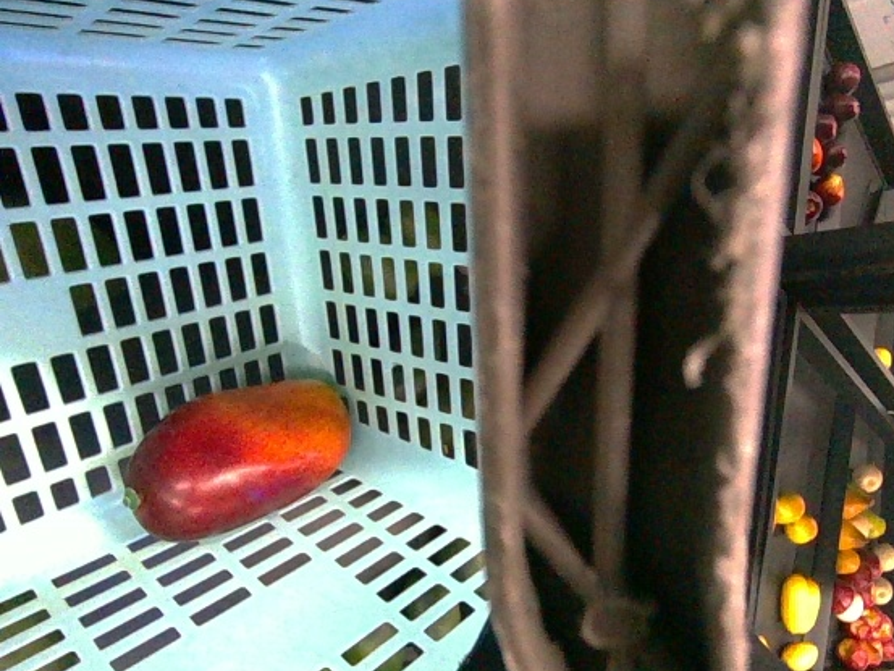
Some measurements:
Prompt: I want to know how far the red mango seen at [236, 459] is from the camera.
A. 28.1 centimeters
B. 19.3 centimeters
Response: A. 28.1 centimeters

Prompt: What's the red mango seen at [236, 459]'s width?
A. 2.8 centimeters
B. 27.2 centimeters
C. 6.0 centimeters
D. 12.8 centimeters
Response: C. 6.0 centimeters

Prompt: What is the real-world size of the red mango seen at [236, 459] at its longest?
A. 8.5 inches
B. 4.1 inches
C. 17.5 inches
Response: B. 4.1 inches

